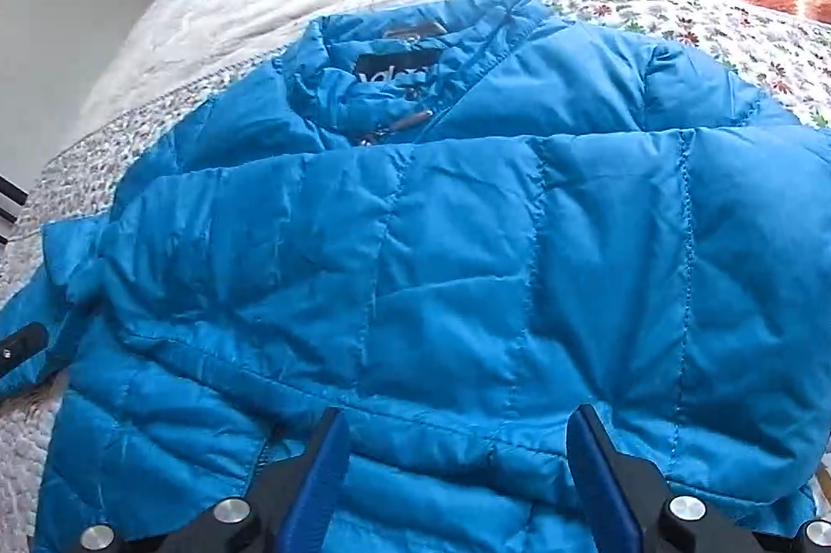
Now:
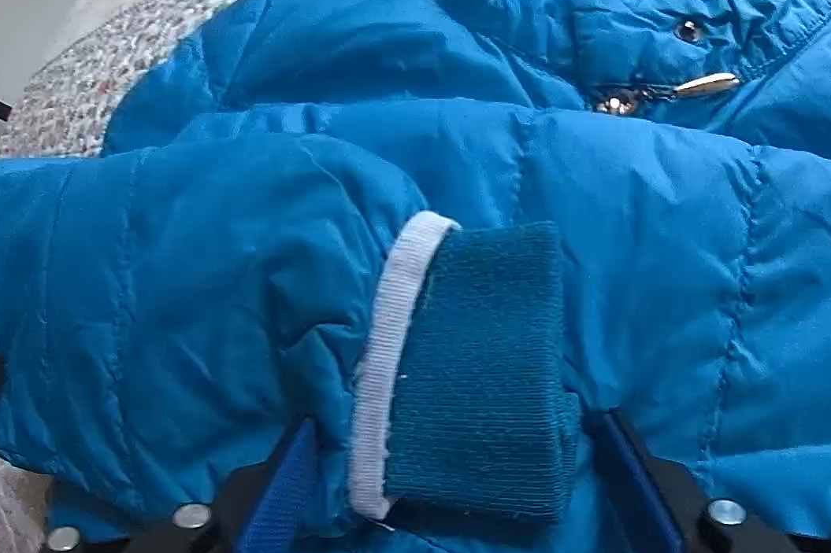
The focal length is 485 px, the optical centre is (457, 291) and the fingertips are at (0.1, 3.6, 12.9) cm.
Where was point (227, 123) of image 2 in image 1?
[177, 181]
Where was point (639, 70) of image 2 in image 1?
[379, 122]
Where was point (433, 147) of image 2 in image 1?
[267, 180]
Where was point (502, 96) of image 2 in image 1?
[312, 151]
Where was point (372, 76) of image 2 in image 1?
[255, 148]
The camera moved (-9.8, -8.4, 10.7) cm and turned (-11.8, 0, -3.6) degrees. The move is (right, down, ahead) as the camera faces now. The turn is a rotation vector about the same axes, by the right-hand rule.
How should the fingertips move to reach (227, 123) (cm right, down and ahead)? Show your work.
Match in image 1: (177, 181)
Lens distortion: too large to triangulate
Depth ≈ 16.0 cm
Right of the camera ≈ -8.7 cm
Down from the camera ≈ -6.3 cm
From the fingertips = (right, down, depth) − fingertips = (-8.7, -6.3, 16.0) − (0.1, 3.6, 12.9) = (-8.8, -9.9, 3.1) cm
If I closed now, would that point be between the fingertips? no
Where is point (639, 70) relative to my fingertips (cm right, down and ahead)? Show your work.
Match in image 1: (379, 122)
Lens distortion: too large to triangulate
Depth ≈ 13.7 cm
Right of the camera ≈ 5.9 cm
Down from the camera ≈ -7.2 cm
From the fingertips = (right, down, depth) − fingertips = (5.9, -7.2, 13.7) − (0.1, 3.6, 12.9) = (5.8, -10.8, 0.8) cm
If I closed now, would that point be between the fingertips? no
